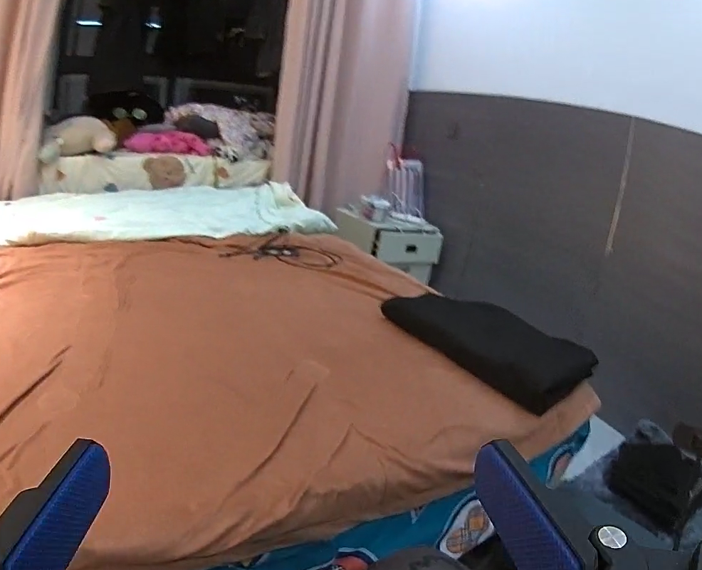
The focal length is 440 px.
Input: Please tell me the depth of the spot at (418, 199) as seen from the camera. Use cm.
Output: 244.6 centimeters from the camera.
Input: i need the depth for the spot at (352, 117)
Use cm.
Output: It's about 225.3 centimeters away.
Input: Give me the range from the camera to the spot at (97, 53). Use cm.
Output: It's roughly 180.6 centimeters from the lens.
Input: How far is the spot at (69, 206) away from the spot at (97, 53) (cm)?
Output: 108.1 centimeters or so.
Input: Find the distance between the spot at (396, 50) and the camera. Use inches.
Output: Maybe 89.5 inches.
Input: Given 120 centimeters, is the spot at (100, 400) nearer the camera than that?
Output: Yes
